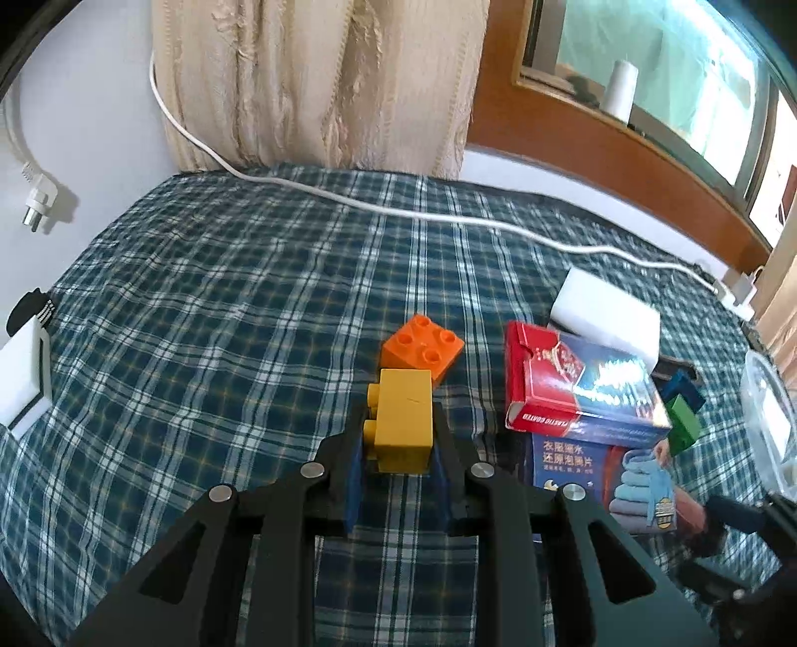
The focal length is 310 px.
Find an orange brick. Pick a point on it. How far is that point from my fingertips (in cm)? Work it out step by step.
Where the fingertips would meet: pixel (392, 412), depth ≈ 13.1 cm
Orange brick: pixel (423, 346), depth ≈ 15.3 cm
Ahead = object depth - fingertip depth = 15.3 - 13.1 = 2.2 cm
Right of the fingertips ≈ 1.5 cm
Down from the fingertips ≈ -2.8 cm
Total distance = √(ahead² + right² + down²) = √(2.2² + 1.5² + (-2.8)²) = 3.9 cm
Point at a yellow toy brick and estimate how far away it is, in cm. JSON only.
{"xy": [401, 420], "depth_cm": 10.0}
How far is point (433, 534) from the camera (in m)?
0.107
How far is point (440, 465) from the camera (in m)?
0.083
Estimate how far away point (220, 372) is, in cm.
14.7
